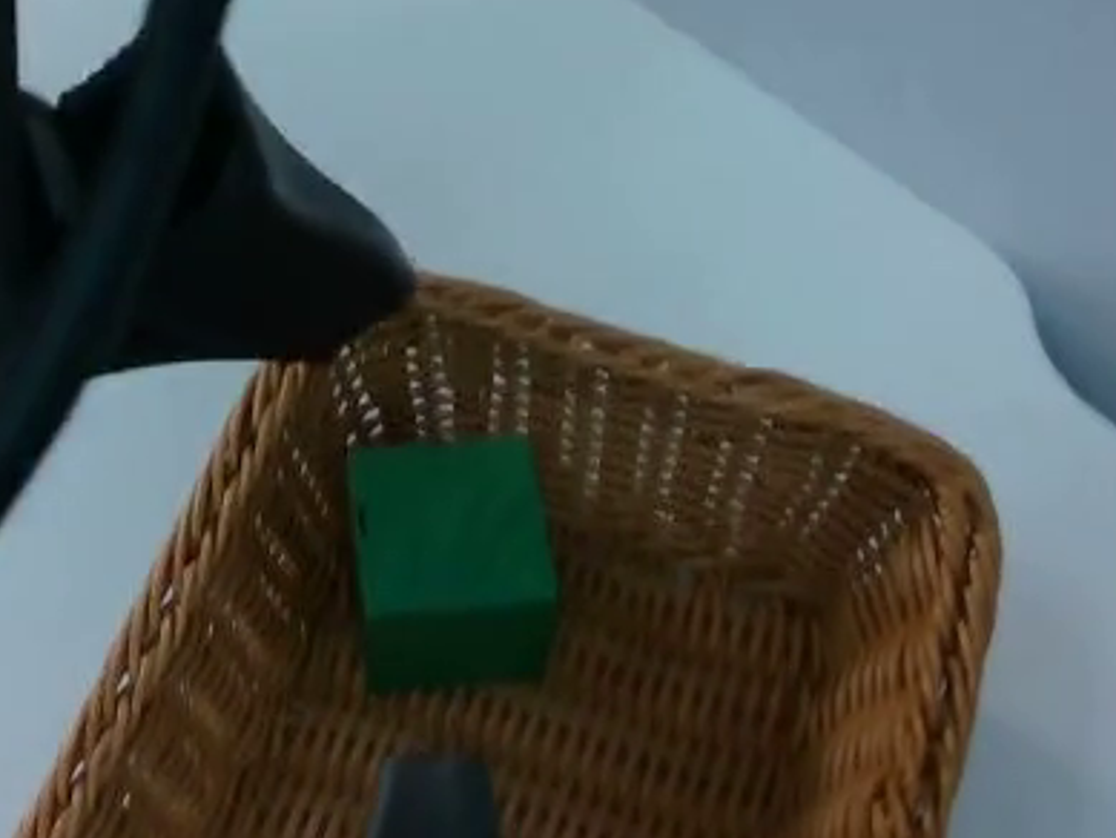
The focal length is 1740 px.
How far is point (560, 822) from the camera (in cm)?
45.7
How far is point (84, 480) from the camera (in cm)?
53.2
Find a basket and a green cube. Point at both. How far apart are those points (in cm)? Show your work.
Basket: pixel (724, 776), depth ~ 46.3 cm
Green cube: pixel (457, 575), depth ~ 43.6 cm
Gap across the image ~ 9.1 cm
Depth gap = 46.3 - 43.6 = 2.7 cm
Distance = sqrt(gap across the image**2 + depth gap**2) = sqrt(9.1**2 + 2.7**2) = 9.5 cm
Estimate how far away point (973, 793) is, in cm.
46.9
